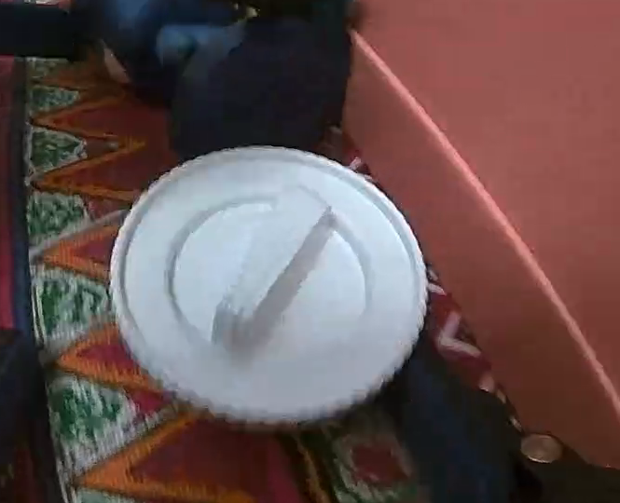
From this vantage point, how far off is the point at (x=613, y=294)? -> around 3.8 in
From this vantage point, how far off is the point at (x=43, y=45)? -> around 6.9 in
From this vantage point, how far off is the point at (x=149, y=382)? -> around 5.0 in
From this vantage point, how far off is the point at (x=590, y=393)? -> around 4.1 in
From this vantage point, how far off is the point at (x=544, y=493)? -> around 3.0 in
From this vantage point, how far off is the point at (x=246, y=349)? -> around 3.9 in
